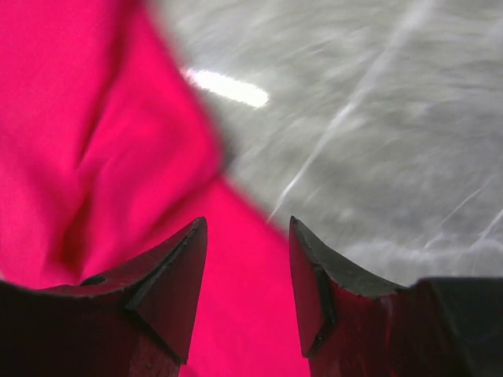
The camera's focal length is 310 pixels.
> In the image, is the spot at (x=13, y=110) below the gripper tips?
No.
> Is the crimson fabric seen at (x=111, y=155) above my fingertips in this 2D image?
Yes.
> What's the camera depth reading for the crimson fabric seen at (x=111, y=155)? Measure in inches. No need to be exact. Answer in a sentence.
The crimson fabric lies at roughly 9 in from the camera.
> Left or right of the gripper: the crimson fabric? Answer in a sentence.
With respect to the fingers, the crimson fabric is located on the left.
